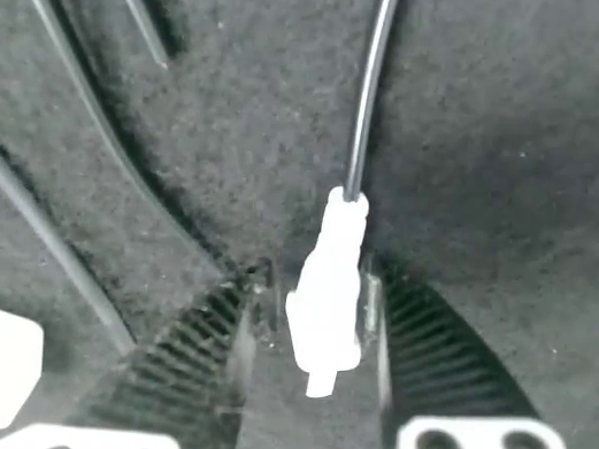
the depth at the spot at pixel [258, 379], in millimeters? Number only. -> 155
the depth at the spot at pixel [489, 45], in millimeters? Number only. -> 89
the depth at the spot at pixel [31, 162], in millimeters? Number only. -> 115
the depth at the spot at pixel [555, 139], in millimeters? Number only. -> 98
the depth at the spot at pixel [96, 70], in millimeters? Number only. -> 100
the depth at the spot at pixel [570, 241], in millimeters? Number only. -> 113
